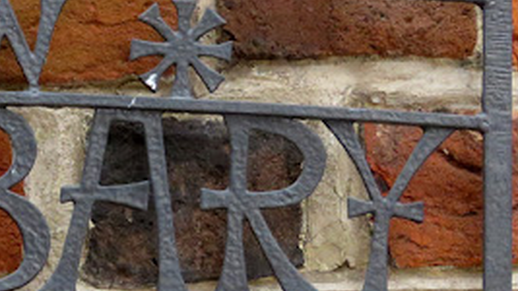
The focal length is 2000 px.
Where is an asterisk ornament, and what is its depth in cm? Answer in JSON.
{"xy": [183, 49], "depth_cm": 100.5}
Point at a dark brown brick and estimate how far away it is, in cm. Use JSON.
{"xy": [348, 12], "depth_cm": 105.7}
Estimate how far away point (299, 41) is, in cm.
105.5
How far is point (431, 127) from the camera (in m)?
1.01
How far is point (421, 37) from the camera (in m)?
1.06
